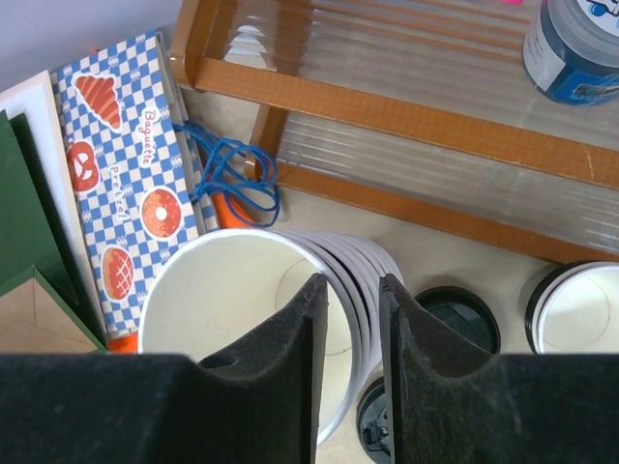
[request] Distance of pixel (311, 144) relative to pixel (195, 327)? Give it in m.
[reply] ~0.257 m
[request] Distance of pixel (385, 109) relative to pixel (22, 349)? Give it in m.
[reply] ~0.447 m
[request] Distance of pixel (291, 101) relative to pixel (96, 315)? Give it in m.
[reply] ~0.317 m
